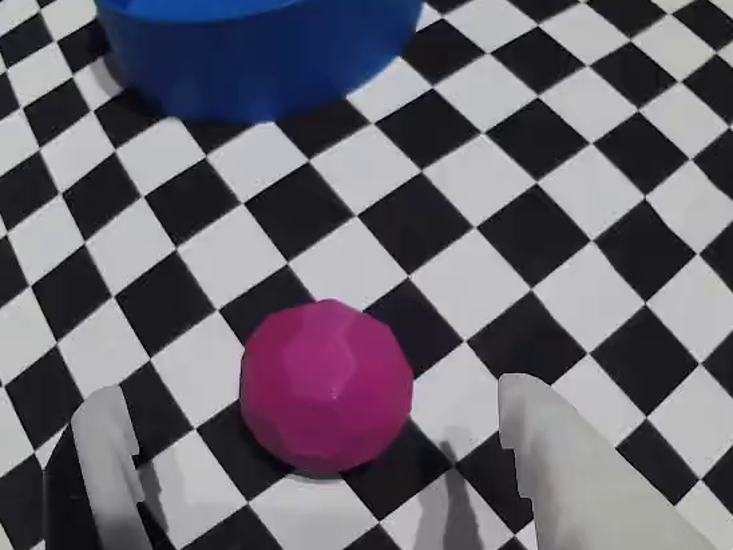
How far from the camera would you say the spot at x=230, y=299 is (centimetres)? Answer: 17 centimetres
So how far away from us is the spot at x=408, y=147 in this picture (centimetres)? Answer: 18 centimetres
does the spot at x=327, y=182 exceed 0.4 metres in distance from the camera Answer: no
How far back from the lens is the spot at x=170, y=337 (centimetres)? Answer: 16 centimetres
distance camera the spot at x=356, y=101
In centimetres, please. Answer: 19 centimetres
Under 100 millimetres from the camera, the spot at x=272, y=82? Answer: no
